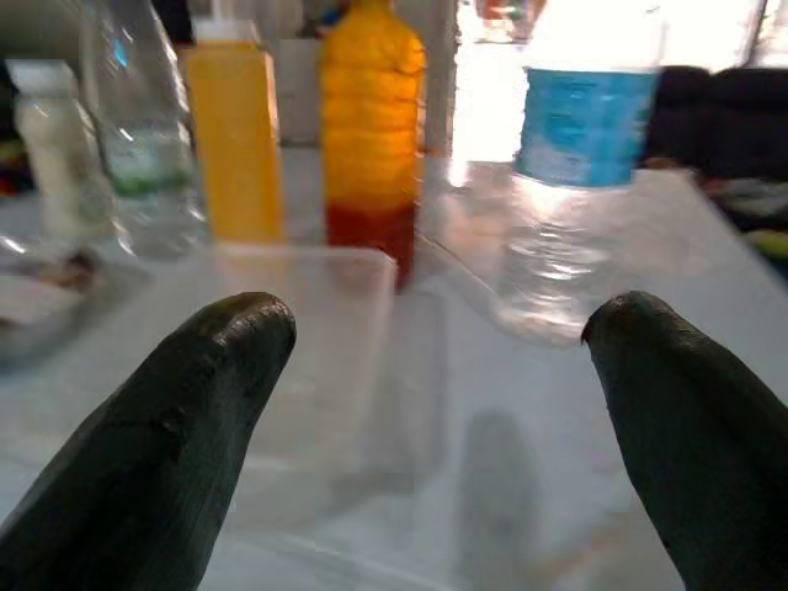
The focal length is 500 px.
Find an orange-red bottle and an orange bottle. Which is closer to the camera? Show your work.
Orange-red bottle: at (369, 136), depth ≈ 28.9 cm
Orange bottle: at (234, 154), depth ≈ 31.9 cm
Depths: 28.9 < 31.9
Answer: orange-red bottle
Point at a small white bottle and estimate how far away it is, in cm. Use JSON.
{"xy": [51, 149], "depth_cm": 38.3}
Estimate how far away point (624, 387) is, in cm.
8.5
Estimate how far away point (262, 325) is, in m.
0.09
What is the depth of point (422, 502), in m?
0.18
